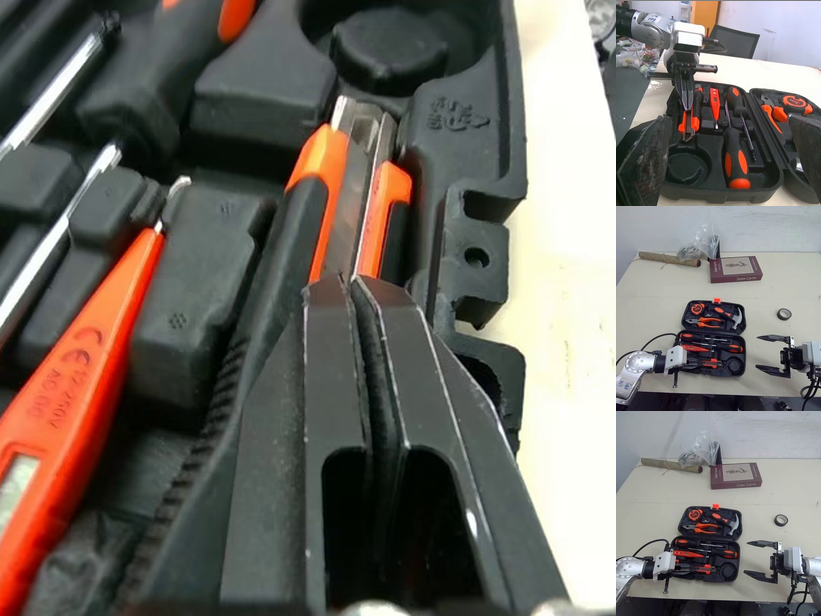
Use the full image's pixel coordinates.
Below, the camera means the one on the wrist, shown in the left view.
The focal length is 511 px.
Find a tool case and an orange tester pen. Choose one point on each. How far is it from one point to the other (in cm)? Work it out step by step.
Tool case: at (475, 195), depth ≈ 11.4 cm
Orange tester pen: at (37, 428), depth ≈ 8.8 cm
Offset across the image ≈ 9.7 cm
Depth offset = 11.4 - 8.8 = 2.6 cm
Straight-line distance = √(offset across the image² + depth offset²) = √(9.7² + 2.6²) = 10.0 cm
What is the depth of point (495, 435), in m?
0.061
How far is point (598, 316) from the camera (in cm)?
14.4
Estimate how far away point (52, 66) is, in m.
0.148
